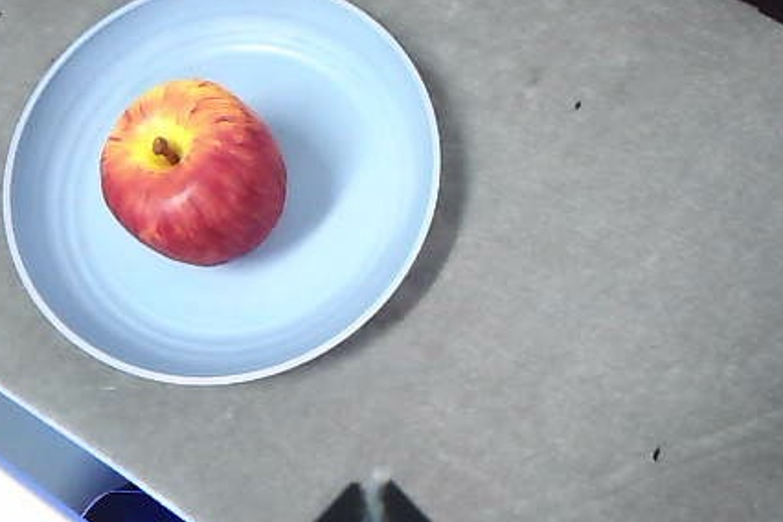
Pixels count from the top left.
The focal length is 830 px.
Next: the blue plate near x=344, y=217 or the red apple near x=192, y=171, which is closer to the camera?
The red apple.

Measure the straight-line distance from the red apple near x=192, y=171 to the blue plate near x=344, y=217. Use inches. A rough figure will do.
3 inches.

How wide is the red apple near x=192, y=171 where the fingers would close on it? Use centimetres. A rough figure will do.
8 centimetres.

